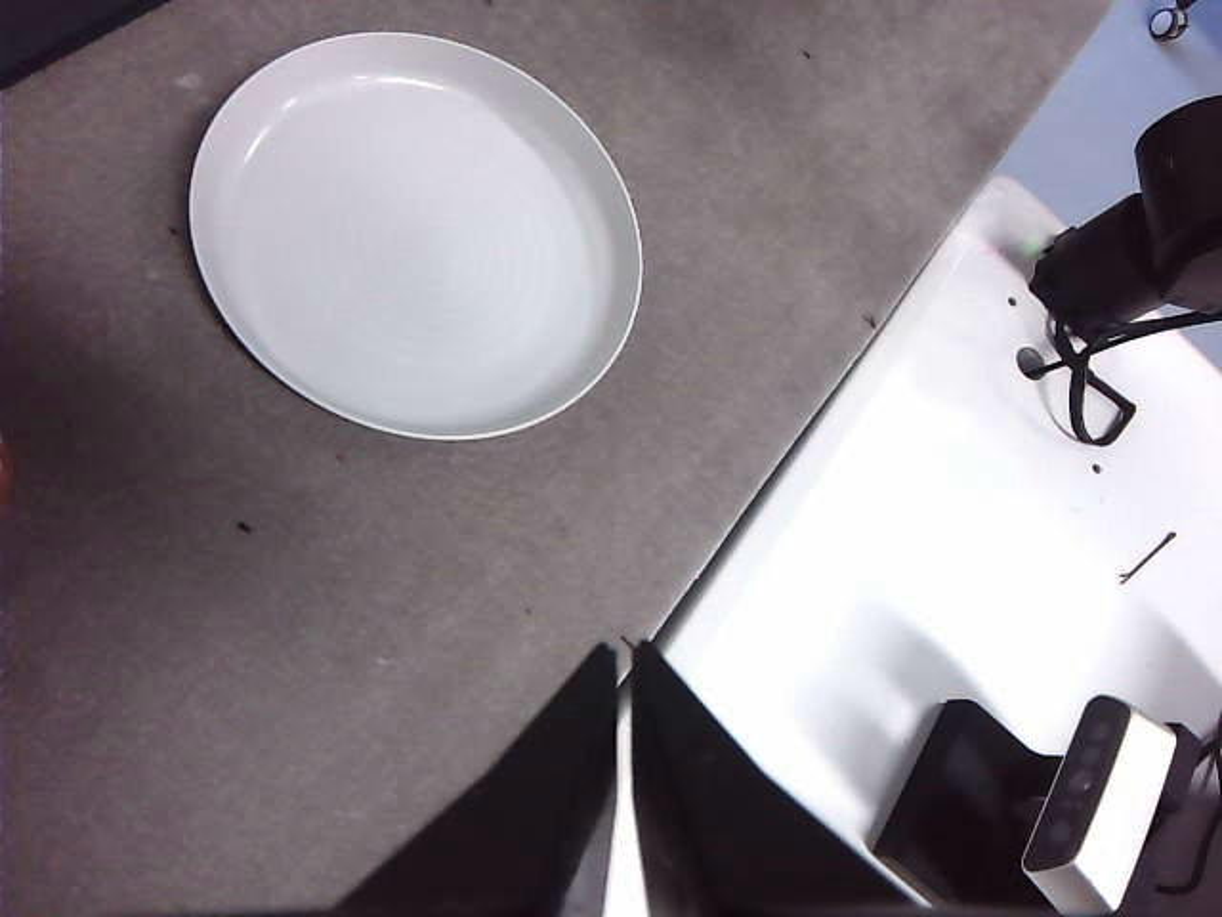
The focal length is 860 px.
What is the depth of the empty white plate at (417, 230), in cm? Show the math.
Physical span ≈ 18.7 cm
Edge pixels: (222, 107), (610, 365)
Apparent span = √((610 - 222)² + (365 - 107)²) = 466 px
Depth = focal length × physical span / apparent span = 860 × 18.7 / 466 = 34.5 cm
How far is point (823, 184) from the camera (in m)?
0.478
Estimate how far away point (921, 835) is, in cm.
38.3
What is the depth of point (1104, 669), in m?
0.458
